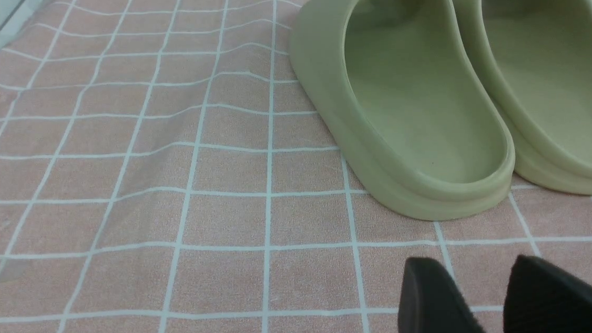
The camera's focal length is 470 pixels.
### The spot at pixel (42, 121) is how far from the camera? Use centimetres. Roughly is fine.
About 36 centimetres.

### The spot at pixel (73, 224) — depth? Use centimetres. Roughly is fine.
About 28 centimetres.

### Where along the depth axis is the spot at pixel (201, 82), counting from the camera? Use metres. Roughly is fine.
About 0.39 metres.

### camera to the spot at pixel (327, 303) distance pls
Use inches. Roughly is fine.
About 9 inches.

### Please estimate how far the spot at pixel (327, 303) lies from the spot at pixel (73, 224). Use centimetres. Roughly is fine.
About 16 centimetres.

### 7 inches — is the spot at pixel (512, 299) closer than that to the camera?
Yes.

